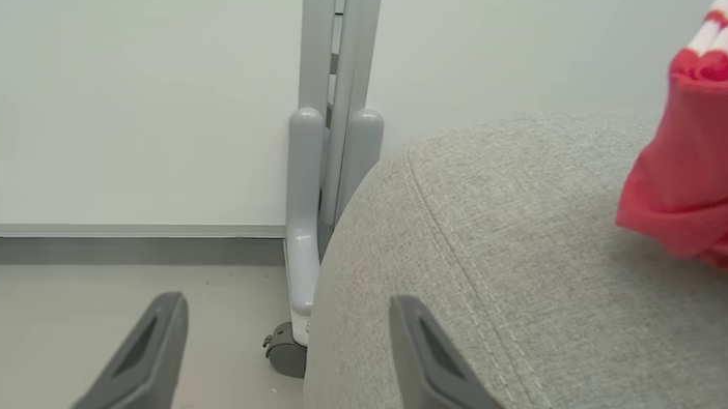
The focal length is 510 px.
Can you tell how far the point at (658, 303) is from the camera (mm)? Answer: roughly 165 millimeters
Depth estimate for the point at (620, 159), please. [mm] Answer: roughly 242 millimeters
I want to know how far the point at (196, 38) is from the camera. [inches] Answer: roughly 20.8 inches
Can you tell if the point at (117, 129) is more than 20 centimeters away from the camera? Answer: yes
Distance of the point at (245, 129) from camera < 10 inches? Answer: no
